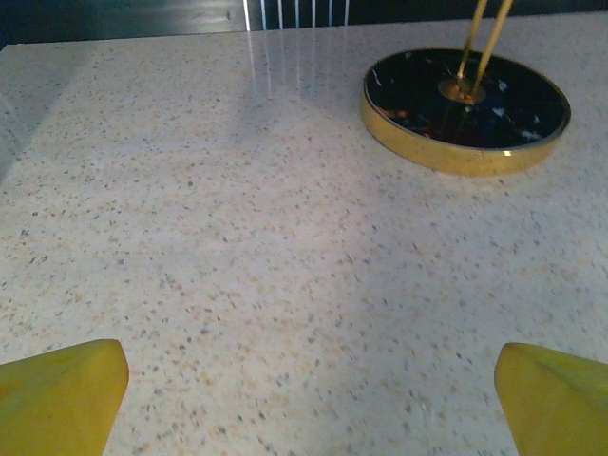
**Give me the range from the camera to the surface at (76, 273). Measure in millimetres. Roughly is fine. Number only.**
207

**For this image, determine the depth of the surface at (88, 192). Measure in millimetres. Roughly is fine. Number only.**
249

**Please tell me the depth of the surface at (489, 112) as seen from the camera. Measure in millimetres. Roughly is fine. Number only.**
267

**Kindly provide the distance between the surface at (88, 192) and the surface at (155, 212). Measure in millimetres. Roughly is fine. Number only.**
55

